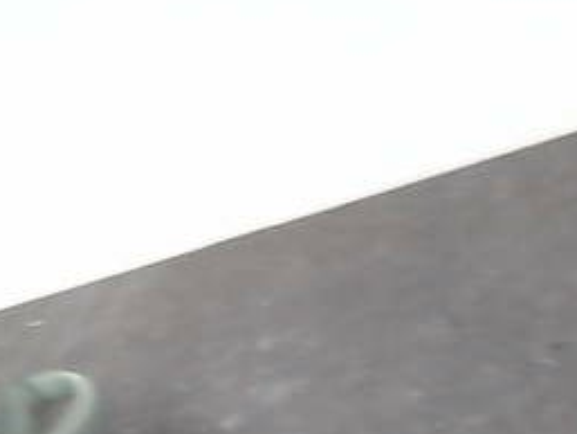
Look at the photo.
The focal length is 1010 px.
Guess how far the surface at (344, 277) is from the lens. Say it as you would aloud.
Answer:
sixty-nine centimetres
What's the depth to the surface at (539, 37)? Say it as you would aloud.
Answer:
seventy-six centimetres
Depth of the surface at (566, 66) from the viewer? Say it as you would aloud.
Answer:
seventy-seven centimetres
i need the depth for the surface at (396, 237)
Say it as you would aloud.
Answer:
seventy-two centimetres
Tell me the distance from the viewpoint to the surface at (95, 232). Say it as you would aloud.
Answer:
eighty-three centimetres
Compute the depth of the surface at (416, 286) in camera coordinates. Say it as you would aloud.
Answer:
sixty-four centimetres
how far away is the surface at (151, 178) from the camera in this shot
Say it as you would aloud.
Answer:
eighty-one centimetres
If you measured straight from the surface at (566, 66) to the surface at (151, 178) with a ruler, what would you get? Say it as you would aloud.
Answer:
thirty-two centimetres
